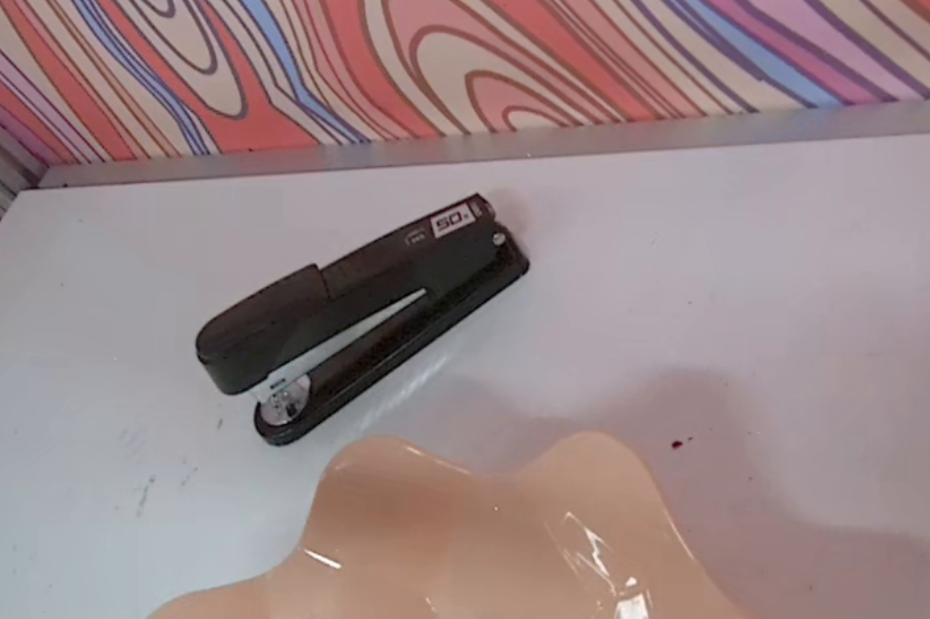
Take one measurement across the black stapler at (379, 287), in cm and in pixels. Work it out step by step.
True size: about 14.1 cm
Edges: (233, 394), (490, 206)
Size in the image = sqrt((490 - 233)^2 + (394 - 206)^2) = 318 px
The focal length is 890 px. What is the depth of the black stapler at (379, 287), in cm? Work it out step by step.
Depth = focal length * true size / size in the image = 890 * 14.1 / 318 = 39.5 cm
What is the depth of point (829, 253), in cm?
36.1
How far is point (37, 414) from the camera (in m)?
0.531
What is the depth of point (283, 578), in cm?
32.6
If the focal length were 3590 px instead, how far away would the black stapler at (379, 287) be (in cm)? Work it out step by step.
Depth = focal length * true size / size in the image = 3590 * 14.1 / 318 = 159.2 cm
